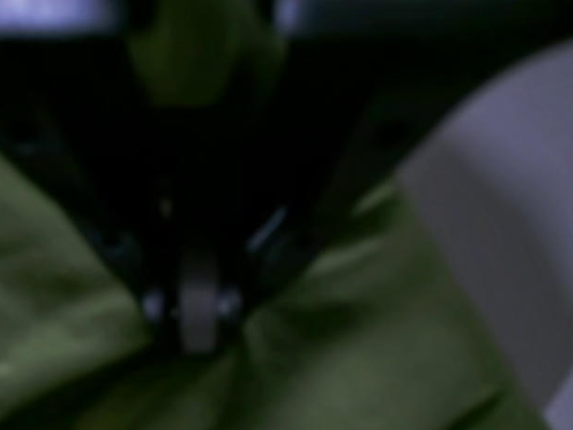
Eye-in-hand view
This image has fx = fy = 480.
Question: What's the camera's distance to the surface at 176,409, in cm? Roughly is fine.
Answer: In this image, the depth of the surface at 176,409 is roughly 11 cm.

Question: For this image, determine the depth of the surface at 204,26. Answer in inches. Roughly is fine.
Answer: Measured from the camera, the surface at 204,26 is 4 in away.

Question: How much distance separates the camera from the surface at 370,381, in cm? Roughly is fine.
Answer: From the lens, the surface at 370,381 is about 11 cm away.

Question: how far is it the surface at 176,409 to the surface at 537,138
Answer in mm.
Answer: The 3D distance between the surface at 176,409 and the surface at 537,138 comes to 96 mm.

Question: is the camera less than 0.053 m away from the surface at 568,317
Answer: no

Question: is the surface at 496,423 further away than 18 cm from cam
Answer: no

